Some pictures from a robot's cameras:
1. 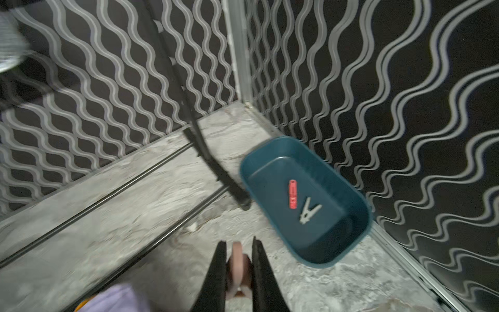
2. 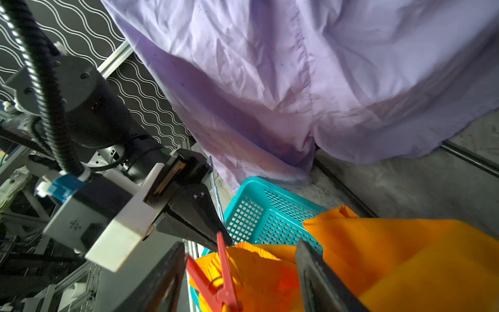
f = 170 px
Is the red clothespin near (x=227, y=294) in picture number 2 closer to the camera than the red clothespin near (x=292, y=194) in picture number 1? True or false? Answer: True.
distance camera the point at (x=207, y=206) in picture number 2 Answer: 7.7 inches.
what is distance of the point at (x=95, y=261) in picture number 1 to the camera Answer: 15.1 inches.
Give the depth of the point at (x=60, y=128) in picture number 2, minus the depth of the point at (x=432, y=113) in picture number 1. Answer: -3.6 inches.
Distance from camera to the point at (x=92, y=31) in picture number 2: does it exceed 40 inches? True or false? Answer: False.
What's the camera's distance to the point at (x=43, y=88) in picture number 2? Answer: 3.9 inches.
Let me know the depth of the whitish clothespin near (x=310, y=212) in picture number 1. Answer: 14.6 inches.
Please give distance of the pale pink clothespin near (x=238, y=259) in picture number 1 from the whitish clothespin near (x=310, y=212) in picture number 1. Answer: 13.4 inches.
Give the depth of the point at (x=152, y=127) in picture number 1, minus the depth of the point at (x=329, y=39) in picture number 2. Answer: 17.6 inches.
